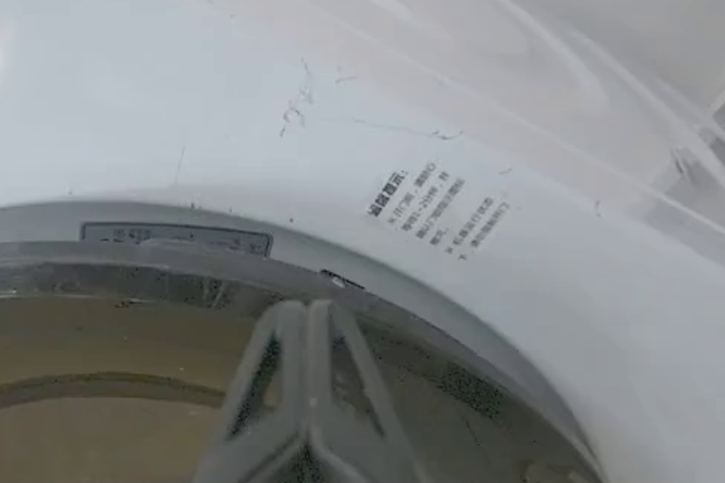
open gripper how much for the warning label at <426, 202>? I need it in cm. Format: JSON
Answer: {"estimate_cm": 2.8}
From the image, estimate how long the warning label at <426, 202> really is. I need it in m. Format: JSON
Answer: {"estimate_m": 0.046}
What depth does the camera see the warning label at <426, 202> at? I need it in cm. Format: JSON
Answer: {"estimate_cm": 27.1}
